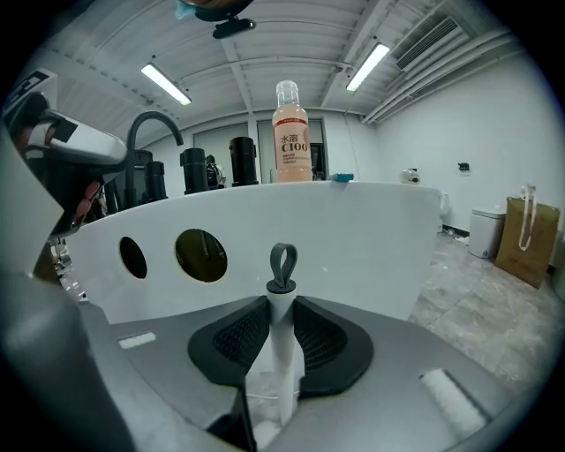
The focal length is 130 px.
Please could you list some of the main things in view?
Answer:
Gripper, looped white object, drink bottle, dark containers, curved black pipe, ceiling lights, brown bag or box.
Compare the point at (337, 123) with the point at (245, 194): which one is closer to the camera?
Answer:
point at (245, 194)
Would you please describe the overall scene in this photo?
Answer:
A gripper with black textured pads is holding a white stick-like object with a dark loop on top, in front of a curved white surface with two round holes. A bottle of pinkish drink and several dark containers stand above that surface. Behind is a bright white room with strip lights, exposed pipes on the ceiling and a grey floor.
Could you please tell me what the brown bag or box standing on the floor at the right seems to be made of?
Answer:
Brown paper or cardboard.
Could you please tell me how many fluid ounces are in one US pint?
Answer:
16 US fluid ounces.
the depth at the point at (229, 239), in centimetres? Roughly is fine. Just the number.
Answer:
20
Please compare the point at (375, 131) and the point at (243, 267) and say which is nearer to the camera.
Answer:
point at (243, 267)
Let me know the depth of the point at (374, 194). Answer in centimetres. Roughly is fine. Just the number.
Answer:
19
